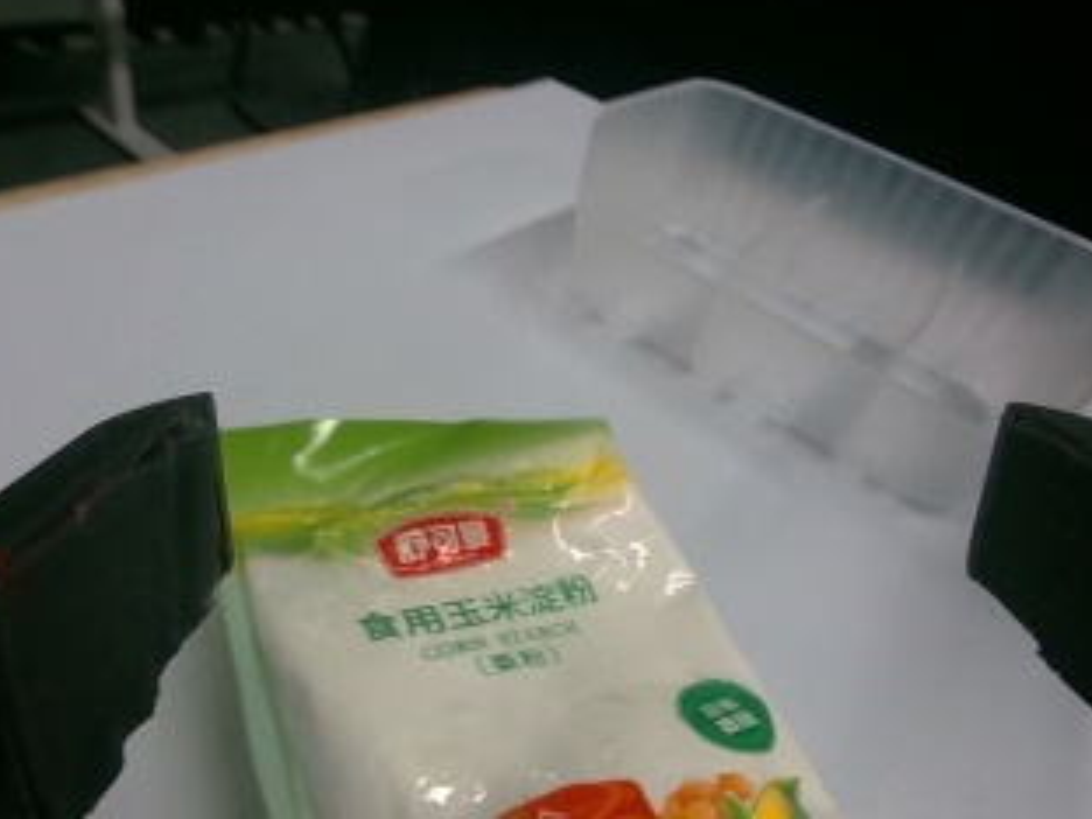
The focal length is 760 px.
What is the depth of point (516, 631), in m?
0.206
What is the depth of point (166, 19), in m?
2.131
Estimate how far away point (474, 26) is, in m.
1.282
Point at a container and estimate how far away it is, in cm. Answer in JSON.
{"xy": [869, 302], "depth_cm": 41.8}
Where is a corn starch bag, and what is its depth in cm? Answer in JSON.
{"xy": [495, 670], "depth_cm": 19.1}
